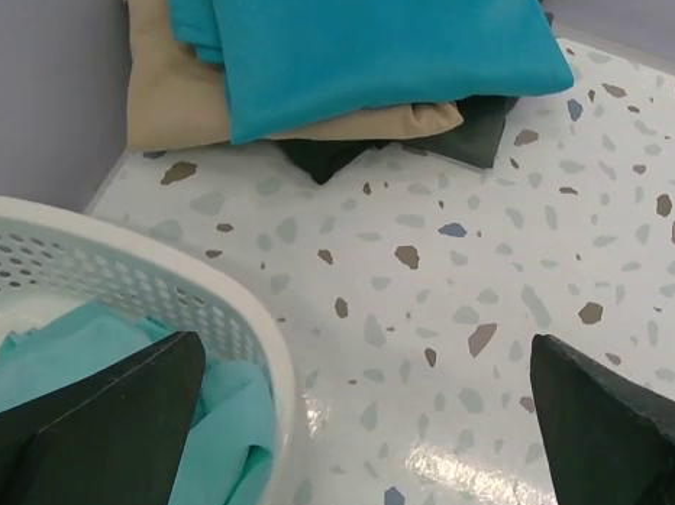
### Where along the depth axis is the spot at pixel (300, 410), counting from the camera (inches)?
About 13.6 inches from the camera.

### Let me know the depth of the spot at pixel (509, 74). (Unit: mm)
Somewhere near 358 millimeters.

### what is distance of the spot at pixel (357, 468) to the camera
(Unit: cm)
Its depth is about 33.1 centimeters.

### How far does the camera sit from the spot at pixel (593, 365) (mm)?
112 millimeters, roughly.

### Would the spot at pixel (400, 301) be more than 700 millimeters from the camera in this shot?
No

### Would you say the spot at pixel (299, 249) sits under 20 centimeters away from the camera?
No

